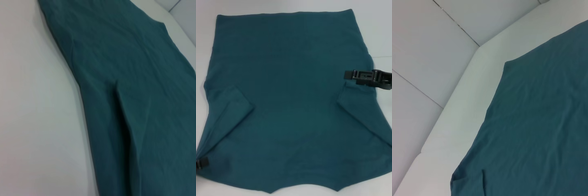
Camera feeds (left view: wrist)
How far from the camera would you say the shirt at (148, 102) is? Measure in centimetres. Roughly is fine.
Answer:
39 cm
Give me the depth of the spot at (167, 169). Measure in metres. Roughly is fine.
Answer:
0.30 m
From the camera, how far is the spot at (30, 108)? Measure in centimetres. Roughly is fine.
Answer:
22 cm
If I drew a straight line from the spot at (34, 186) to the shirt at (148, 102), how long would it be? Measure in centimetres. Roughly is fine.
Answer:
25 cm
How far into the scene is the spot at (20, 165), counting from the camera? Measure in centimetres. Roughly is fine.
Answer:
18 cm
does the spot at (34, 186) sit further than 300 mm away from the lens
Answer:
no
